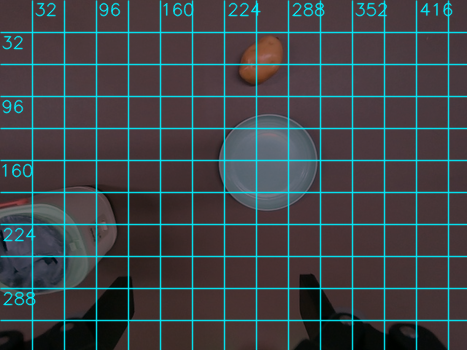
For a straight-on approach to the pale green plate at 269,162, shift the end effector 8 cm to the right and 2 cm up.
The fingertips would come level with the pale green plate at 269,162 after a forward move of 44 cm.
